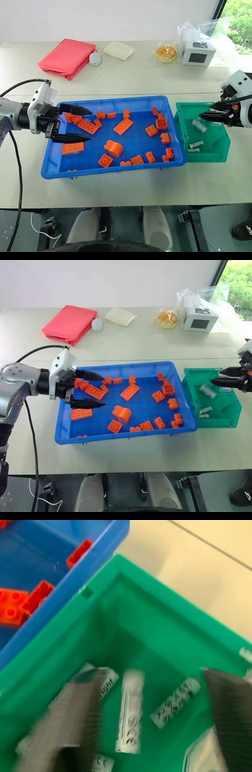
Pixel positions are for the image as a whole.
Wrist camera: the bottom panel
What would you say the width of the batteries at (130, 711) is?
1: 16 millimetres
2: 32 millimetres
1: 16 millimetres

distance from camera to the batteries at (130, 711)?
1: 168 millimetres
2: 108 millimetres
1: 168 millimetres

